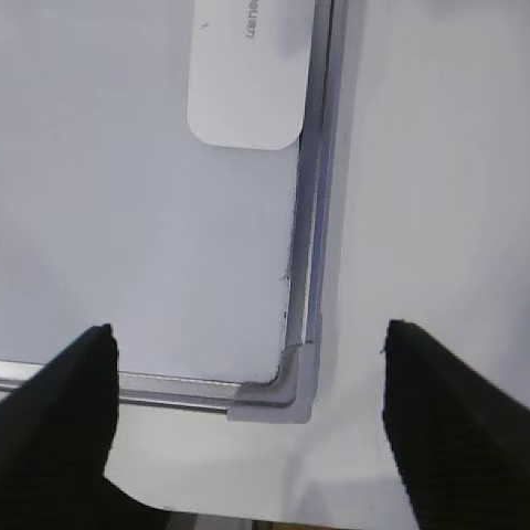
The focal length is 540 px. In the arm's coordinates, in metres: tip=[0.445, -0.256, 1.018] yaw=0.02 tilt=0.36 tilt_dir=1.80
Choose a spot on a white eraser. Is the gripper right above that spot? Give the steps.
White eraser: pixel (250, 49)
Spot straight below the gripper: (268, 264)
Error right in the picture ≈ -0.009 m
Error up in the picture ≈ 0.114 m
Picture right, in the arm's axes = (cos(yaw), sin(yaw)) = (cos(0.02), sin(0.02)) = (1.000, 0.020)
Picture up, in the arm's axes = (-sin(yaw), cos(yaw)) = (-0.020, 1.000)
Move = error right × picture right + error up × picture up = -0.009 × (1.000, 0.020) + 0.114 × (-0.020, 1.000) = (-0.011, 0.114) m
Goal = tip + move = (0.445, -0.256) + (-0.011, 0.114) = (0.434, -0.142) m
Length of the move = √((-0.011)² + 0.114²) = 0.115 m
Lined up (within 0.02 m)? 0.115 ≥ 0.02, so no
